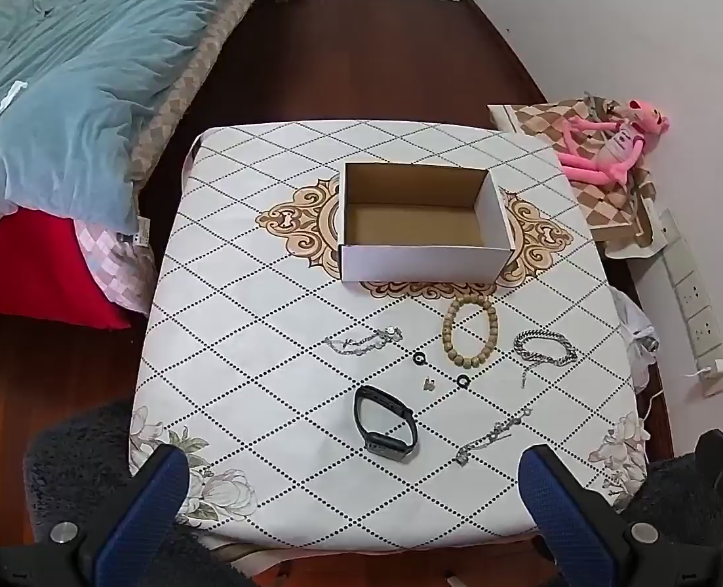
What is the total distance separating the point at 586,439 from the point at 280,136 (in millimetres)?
568

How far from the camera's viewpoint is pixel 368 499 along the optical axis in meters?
0.33

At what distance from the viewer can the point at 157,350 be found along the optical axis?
393 millimetres

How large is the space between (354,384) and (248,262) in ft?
0.62

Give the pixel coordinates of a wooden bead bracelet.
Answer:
[470, 334]

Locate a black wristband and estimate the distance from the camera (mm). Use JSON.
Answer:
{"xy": [386, 432], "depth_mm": 364}

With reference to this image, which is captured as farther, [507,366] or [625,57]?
[625,57]

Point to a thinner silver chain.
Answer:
[366, 342]

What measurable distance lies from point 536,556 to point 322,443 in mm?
650

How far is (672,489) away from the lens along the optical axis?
0.28 meters

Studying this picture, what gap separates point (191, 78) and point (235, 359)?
64.7cm

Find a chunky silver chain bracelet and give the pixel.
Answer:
(543,348)

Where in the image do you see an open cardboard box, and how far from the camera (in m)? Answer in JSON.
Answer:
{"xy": [424, 226], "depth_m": 0.482}

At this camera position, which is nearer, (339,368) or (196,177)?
(339,368)

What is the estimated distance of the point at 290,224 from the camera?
48.0 centimetres

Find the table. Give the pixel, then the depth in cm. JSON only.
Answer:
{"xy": [283, 252], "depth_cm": 45.9}

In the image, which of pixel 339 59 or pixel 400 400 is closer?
pixel 400 400

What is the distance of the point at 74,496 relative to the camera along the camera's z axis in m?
0.25

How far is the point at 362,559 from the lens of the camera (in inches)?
25.64

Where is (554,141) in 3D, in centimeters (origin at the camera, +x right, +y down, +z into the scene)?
(50.7, -41.2, 92.5)

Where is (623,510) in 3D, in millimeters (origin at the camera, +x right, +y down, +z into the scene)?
(289, 227, 321)

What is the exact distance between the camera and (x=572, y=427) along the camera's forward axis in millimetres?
369

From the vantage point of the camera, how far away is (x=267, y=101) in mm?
1316
